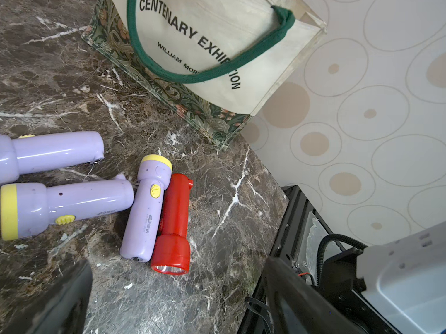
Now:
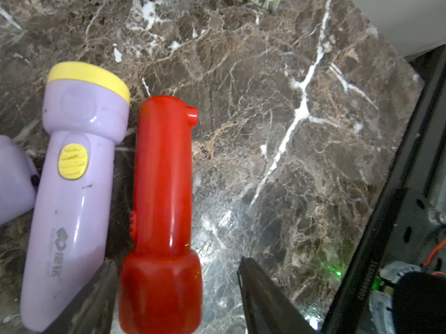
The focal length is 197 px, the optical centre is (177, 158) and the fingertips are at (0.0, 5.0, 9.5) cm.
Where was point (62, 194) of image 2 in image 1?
[151, 202]
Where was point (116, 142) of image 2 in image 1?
[165, 188]
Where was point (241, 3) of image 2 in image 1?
[211, 144]
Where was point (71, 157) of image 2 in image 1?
[156, 189]
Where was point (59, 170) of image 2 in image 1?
[150, 193]
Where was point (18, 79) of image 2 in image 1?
[118, 152]
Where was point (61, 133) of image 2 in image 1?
[152, 179]
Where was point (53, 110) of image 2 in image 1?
[152, 170]
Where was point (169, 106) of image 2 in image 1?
[182, 178]
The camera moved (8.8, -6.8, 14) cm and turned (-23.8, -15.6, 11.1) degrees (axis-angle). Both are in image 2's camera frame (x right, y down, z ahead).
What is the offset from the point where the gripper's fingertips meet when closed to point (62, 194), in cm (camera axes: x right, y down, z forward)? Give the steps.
In image 1: (151, 202)
Lens distortion: small
With the camera's turn undone = (151, 202) rotated by (23.8, 15.6, -11.1) degrees = (206, 118)
Parallax in x = 206 - 62 = 144 px
Pixels from centre = 206 - 177 = 29 px
Depth = (focal length · move right - pixels from centre · move ahead) / parallax = (197 · 8.8 - 29 · 14) / 144 = (1733.6 - 406) / 144 = 1327.6 / 144 = 9.2 cm
Right of the camera = (x - centre x) · depth / focal length = (62 - 177) · 9.2 / 197 = -5.4 cm
Down from the camera = (y - centre y) · depth / focal length = (194 - 158) · 9.2 / 197 = 1.7 cm
From the fingertips = (right, down, depth) - fingertips = (-5.4, 1.7, 9.2) - (0.0, 5.0, 9.5) = (-5.4, -3.3, -0.3) cm
Between the fingers? no
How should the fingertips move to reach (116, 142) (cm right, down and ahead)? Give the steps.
In image 1: (165, 188)
Lens distortion: small
With the camera's turn undone = (165, 188) rotated by (23.8, 15.6, -11.1) degrees = (218, 101)
Parallax in x = 218 - 116 = 102 px
Pixels from centre = 218 - 177 = 41 px
Depth = (focal length · move right - pixels from centre · move ahead) / parallax = (197 · 8.8 - 41 · 14) / 102 = (1733.6 - 574) / 102 = 1159.6 / 102 = 11.4 cm
Right of the camera = (x - centre x) · depth / focal length = (116 - 177) · 11.4 / 197 = -3.5 cm
Down from the camera = (y - centre y) · depth / focal length = (142 - 158) · 11.4 / 197 = -0.9 cm
From the fingertips = (right, down, depth) - fingertips = (-3.5, -0.9, 11.4) - (0.0, 5.0, 9.5) = (-3.5, -5.9, 1.9) cm
Between the fingers? no
